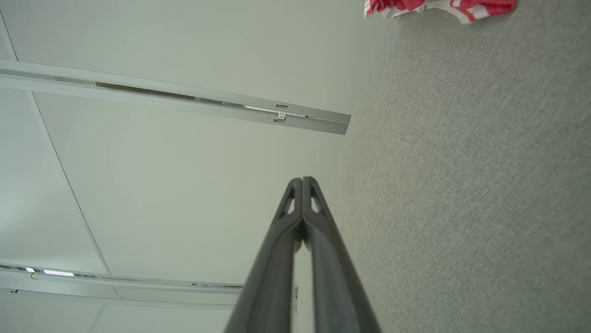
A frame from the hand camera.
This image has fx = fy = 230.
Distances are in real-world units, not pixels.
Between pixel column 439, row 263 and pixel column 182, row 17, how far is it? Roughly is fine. Around 74 centimeters.
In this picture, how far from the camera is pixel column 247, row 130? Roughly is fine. Depth: 77 centimeters.
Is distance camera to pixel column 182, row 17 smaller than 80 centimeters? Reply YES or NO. YES
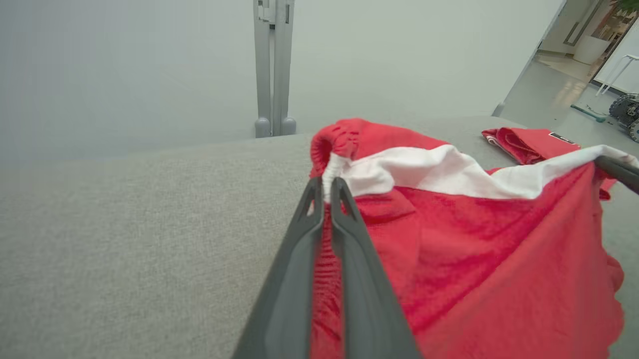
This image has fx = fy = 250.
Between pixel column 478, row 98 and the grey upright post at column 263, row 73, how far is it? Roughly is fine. Around 81 centimeters.
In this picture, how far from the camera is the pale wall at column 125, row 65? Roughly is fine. Depth: 46 centimeters.
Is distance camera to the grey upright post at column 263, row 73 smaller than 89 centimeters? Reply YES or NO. YES
